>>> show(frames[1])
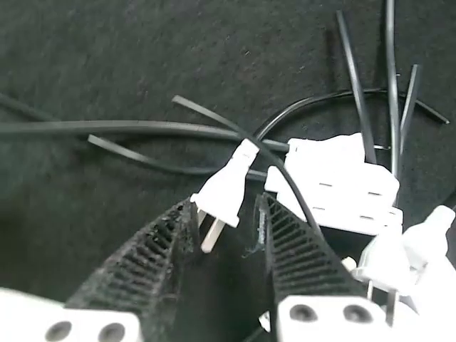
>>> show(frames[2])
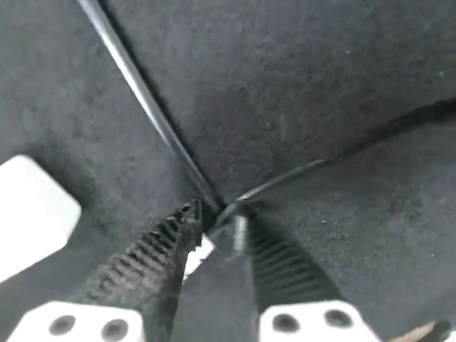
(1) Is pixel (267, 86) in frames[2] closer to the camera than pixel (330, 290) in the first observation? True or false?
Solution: false
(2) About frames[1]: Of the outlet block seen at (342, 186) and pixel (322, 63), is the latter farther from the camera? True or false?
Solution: true
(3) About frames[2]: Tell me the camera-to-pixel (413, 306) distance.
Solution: about 0.164 metres
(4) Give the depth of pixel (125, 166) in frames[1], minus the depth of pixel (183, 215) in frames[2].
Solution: 0.036 metres
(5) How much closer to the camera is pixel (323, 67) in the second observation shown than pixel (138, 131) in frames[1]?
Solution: 0.055 metres
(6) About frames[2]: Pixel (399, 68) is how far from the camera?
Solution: about 0.103 metres
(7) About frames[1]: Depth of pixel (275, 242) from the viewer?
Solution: about 0.103 metres
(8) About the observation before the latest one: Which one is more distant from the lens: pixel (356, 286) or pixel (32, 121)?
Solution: pixel (32, 121)
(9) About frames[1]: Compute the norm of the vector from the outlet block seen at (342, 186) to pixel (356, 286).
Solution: about 0.074 metres
